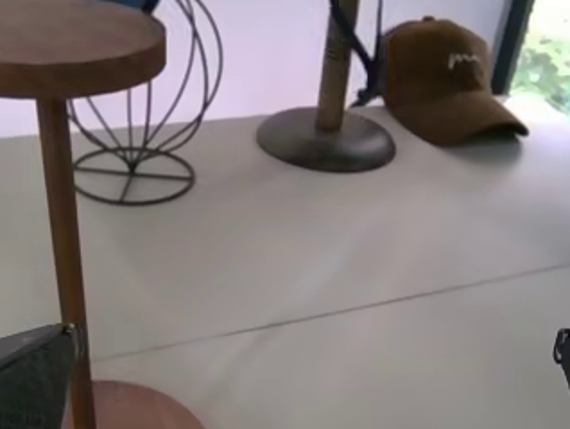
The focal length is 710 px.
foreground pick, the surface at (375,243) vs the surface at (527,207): the surface at (375,243)
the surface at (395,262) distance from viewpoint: 22 inches
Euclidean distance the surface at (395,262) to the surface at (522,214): 7 inches
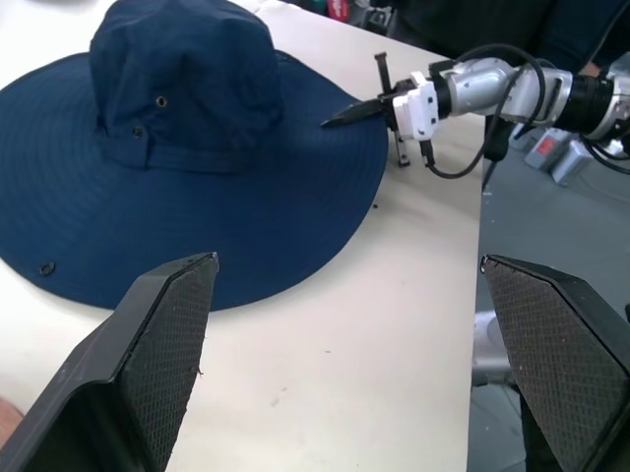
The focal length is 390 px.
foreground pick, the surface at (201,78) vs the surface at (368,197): the surface at (201,78)
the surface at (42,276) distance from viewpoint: 10 inches
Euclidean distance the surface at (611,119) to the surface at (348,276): 12 inches
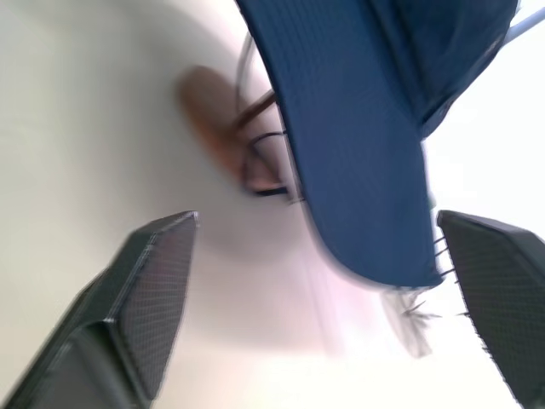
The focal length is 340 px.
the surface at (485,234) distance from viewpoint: 3 inches
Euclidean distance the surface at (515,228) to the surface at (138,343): 3 inches
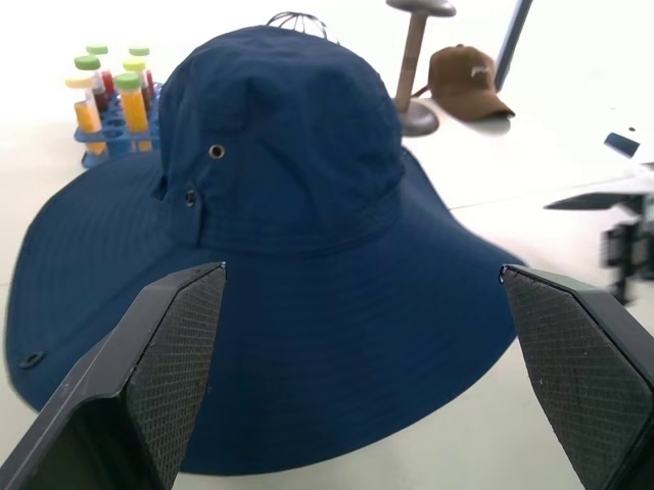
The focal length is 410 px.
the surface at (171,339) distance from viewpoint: 3 inches
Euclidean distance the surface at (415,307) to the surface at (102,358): 6 inches
